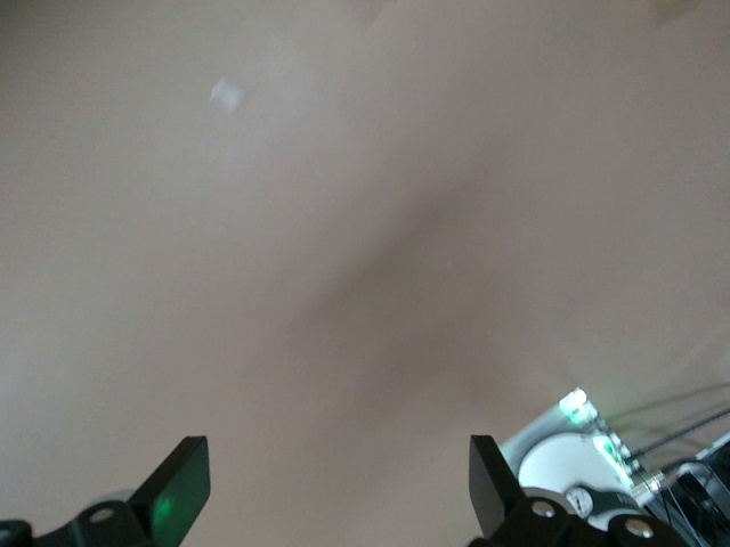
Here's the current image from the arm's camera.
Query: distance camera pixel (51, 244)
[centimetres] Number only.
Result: 53.9
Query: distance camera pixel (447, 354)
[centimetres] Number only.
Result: 64.0
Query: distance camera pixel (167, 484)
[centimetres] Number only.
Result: 11.9
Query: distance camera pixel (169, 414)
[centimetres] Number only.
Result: 61.8
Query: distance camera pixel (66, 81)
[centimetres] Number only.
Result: 49.4
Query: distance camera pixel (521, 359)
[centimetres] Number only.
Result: 65.6
